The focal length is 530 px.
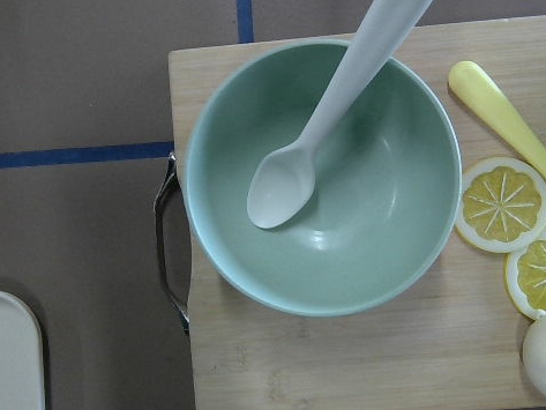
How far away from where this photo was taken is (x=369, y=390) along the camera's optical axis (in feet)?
1.08

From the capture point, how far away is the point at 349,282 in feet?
0.92

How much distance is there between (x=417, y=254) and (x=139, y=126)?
0.658 ft

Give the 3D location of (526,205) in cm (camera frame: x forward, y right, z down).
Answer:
(32.0, 15.5, 0.0)

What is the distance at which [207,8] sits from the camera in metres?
0.35

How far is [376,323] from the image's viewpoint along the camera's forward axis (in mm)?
329

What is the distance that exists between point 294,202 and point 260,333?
90mm

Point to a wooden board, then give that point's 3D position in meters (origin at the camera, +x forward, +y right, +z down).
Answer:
(328, 382), at (0.332, 0.035, 0.111)

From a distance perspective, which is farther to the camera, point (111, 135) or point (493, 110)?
point (111, 135)

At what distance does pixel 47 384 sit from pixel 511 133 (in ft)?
1.11

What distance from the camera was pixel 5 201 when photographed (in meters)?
0.36

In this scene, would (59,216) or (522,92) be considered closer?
(522,92)

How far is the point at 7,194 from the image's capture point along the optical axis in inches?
14.28

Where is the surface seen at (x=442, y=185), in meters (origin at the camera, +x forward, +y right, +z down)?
(0.262, 0.084, -0.010)

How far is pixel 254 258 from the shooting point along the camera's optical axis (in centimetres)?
29.1

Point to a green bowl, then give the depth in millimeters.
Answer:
(384,220), 295 millimeters

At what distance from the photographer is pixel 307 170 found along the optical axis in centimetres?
29.0

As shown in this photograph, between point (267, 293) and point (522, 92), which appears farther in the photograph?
point (522, 92)

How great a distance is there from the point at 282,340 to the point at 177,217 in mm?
104
